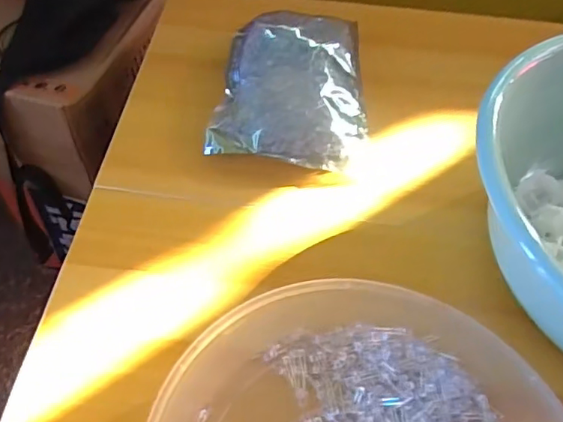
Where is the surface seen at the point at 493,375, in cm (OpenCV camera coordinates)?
(12.4, 9.7, 32.4)

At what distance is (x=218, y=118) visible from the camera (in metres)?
0.446

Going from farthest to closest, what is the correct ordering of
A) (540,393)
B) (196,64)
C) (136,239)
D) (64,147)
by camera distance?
(64,147) > (196,64) > (136,239) > (540,393)

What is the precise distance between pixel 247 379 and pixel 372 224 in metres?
0.150

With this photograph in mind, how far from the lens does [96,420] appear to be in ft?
1.019

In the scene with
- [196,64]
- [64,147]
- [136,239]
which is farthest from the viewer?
[64,147]

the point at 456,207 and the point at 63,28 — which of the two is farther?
the point at 63,28

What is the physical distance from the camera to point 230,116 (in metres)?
0.444

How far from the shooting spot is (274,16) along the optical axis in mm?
514

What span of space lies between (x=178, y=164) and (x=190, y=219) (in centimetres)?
5.7

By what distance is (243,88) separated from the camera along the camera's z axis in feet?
1.486

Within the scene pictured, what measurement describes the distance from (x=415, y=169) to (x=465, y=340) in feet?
0.486

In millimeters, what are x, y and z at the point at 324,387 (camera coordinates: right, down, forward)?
(26, 110, 332)

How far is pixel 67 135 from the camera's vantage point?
1.843 feet

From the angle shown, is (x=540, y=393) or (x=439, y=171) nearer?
(x=540, y=393)

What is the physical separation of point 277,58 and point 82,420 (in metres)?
0.325

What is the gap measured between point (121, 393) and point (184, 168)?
18.9 centimetres

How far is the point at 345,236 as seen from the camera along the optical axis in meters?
0.401

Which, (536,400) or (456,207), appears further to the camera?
(456,207)

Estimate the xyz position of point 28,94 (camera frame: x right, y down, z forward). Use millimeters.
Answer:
(-268, -123, 543)

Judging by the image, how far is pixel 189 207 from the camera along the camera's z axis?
16.30 inches

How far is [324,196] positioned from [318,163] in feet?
0.102

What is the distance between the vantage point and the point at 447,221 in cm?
39.8
